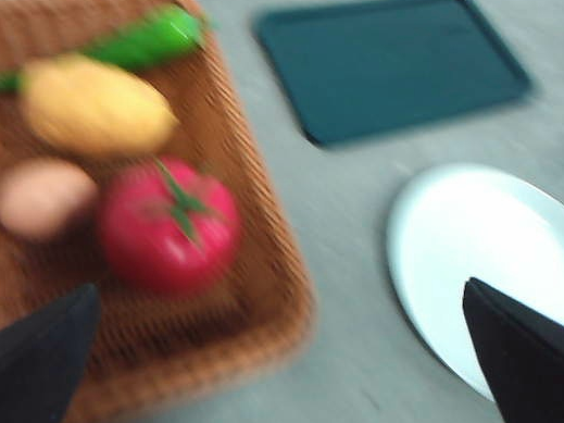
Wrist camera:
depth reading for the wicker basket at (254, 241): 32cm
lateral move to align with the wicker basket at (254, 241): Left 2cm
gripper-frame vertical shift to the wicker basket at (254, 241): Down 8cm
